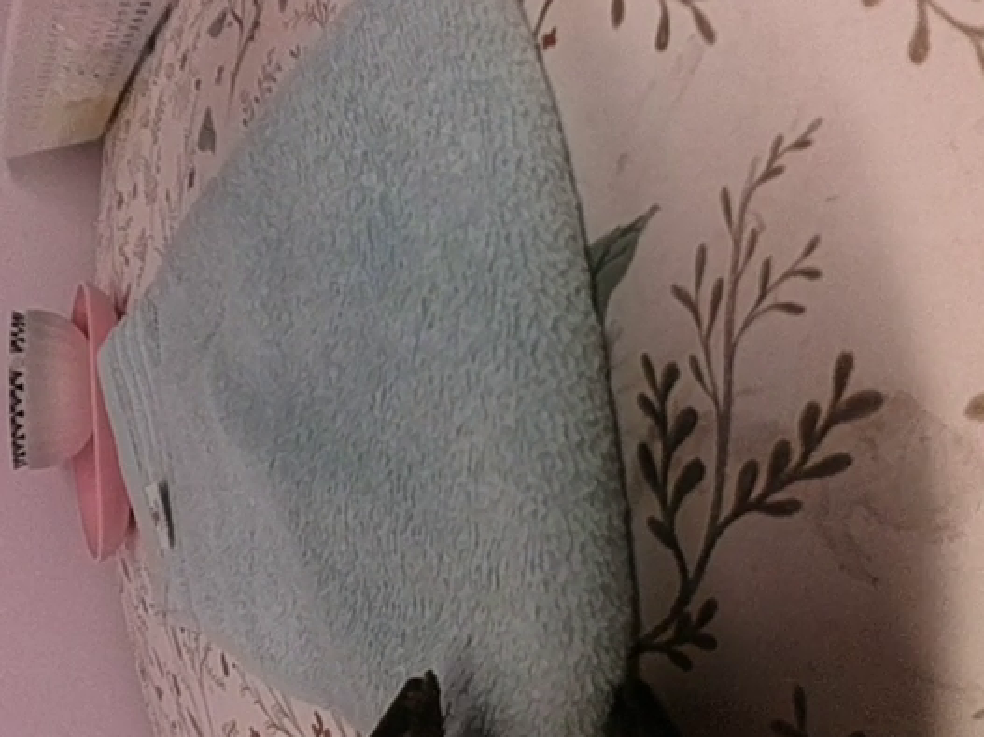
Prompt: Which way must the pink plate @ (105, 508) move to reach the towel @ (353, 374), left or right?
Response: right

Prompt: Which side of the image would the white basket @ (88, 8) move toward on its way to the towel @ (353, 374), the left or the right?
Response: right

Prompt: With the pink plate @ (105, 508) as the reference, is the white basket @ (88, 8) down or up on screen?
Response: up

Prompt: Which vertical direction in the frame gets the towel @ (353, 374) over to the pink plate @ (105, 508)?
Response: down

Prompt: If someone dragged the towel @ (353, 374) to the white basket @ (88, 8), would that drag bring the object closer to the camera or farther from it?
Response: farther

